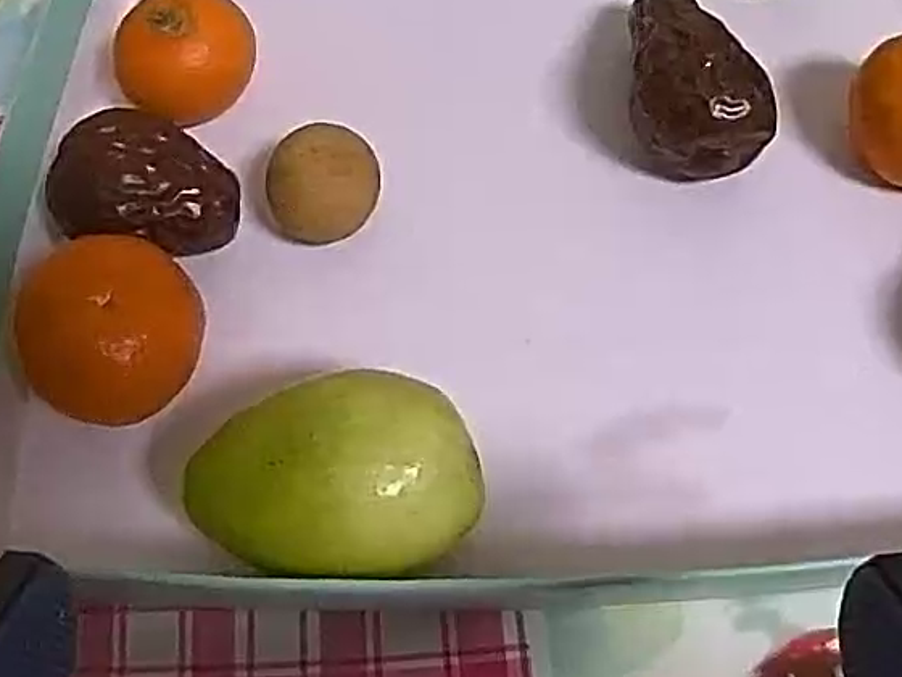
Q: Would the tray located at (693, 386) get closer to the centre if the camera's view shifted right?
A: yes
Q: If the left arm grips the green fruit located at (353, 473) across its width and the right arm grips the tray located at (693, 386) the same way, which arm's gripper is open wider, right arm or left arm?
A: right arm
Q: Nudging the tray located at (693, 386) so it sits nearer the image's vertical centre line means moving it which way, right or left?
A: left
Q: If the green fruit located at (353, 473) were tagged 'large' and the tray located at (693, 386) tagged 'small', would the tags be wrong?
A: yes
